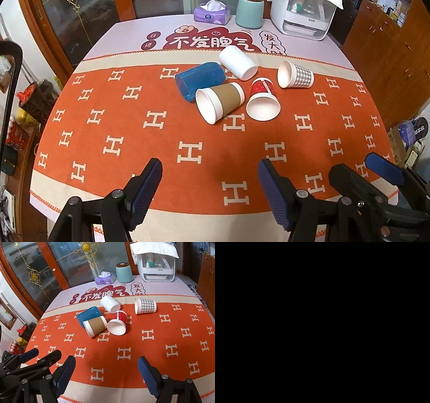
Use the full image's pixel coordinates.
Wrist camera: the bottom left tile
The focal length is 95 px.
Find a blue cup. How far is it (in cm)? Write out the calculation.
Pixel: (88, 315)
Opposite edges: (79, 322), (98, 308)
Apparent span = √((98 − 79)² + (322 − 308)²) = 24 px
Actual span ≈ 10.4 cm
Distance from the camera = focal length × actual span / apparent span = 95 × 10.4 / 24 = 41.2 cm
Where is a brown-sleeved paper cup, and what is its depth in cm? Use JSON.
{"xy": [95, 326], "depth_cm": 36.0}
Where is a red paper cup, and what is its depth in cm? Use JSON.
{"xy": [118, 323], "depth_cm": 33.2}
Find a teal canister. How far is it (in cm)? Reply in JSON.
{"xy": [124, 273], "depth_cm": 53.4}
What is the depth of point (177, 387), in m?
0.06
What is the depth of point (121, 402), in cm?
23.1
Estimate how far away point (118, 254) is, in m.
0.57
